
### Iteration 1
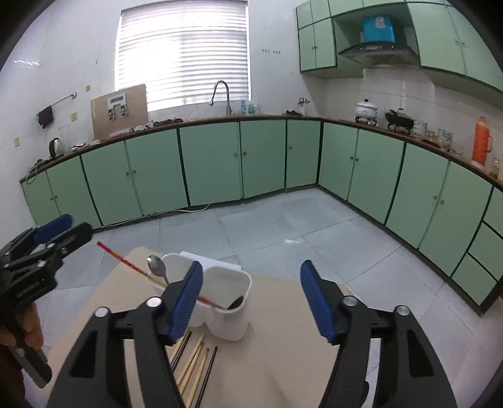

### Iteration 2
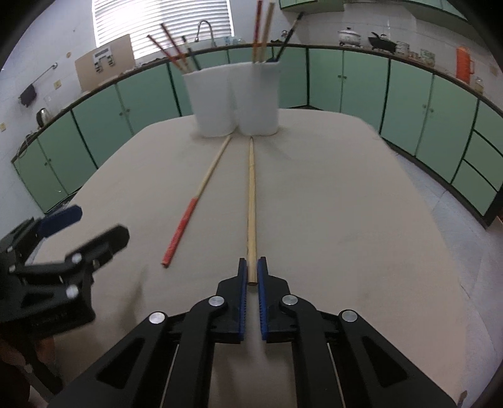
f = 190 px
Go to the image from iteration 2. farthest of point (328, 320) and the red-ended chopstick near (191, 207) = the red-ended chopstick near (191, 207)
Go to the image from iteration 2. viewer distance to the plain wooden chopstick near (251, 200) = 7.2 inches
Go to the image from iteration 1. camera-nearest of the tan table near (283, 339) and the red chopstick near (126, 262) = the red chopstick
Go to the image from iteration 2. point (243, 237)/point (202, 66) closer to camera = point (243, 237)
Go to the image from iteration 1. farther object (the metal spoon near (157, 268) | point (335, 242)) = point (335, 242)
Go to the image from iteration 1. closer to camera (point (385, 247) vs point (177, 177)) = point (385, 247)
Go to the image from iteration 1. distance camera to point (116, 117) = 45.9 inches
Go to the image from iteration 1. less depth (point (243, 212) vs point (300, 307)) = point (300, 307)
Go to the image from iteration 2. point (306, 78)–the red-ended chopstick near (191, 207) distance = 82.0 inches
